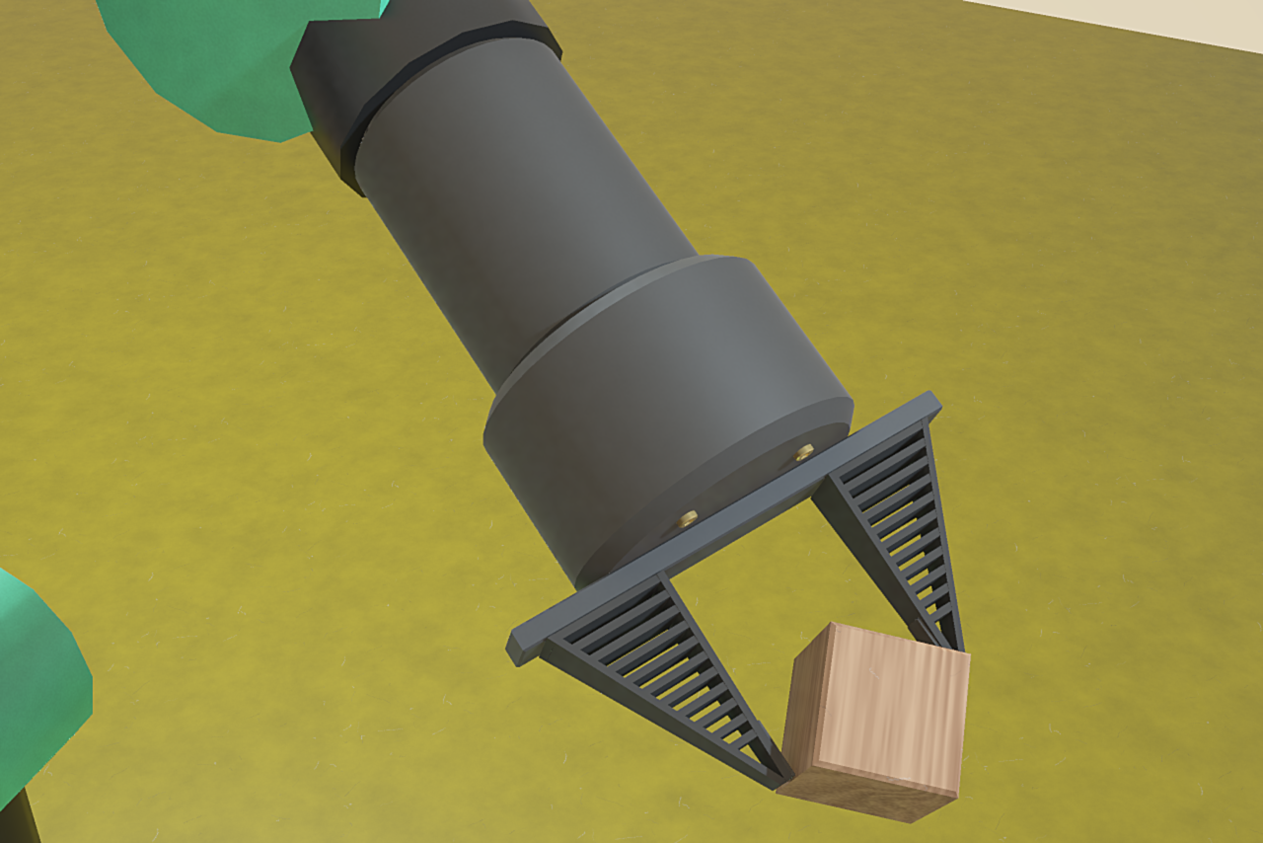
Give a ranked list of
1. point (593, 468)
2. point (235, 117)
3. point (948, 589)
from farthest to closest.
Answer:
1. point (235, 117)
2. point (948, 589)
3. point (593, 468)

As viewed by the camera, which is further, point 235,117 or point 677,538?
point 235,117

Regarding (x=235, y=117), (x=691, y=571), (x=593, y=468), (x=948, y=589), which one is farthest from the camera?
(x=691, y=571)

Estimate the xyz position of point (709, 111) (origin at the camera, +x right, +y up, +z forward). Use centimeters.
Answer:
(19.5, 77.3, 387.2)

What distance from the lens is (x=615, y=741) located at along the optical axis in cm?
206.2

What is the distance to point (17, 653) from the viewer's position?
525 mm

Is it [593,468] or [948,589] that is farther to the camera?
[948,589]

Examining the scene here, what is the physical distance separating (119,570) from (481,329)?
2.122 m

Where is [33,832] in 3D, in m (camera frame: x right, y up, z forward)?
(-0.219, -0.150, 0.568)

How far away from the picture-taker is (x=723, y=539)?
1.220 ft

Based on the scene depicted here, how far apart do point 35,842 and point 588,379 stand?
344 mm

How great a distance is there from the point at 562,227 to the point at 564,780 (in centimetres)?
171.4

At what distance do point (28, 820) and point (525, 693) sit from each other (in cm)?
159.3

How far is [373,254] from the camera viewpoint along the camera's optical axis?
321.7 cm

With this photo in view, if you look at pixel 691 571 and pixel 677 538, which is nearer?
pixel 677 538

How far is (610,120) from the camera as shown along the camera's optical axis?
3.815 metres

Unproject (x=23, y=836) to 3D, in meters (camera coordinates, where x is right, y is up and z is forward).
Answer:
(-0.217, -0.148, 0.555)

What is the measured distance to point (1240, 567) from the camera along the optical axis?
2.381 m

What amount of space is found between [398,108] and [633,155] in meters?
3.307

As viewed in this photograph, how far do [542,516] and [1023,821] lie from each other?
1.734m

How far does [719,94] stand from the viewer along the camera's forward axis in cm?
396.6

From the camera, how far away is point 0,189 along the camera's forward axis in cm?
346.3

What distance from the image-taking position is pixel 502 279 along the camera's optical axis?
0.370m
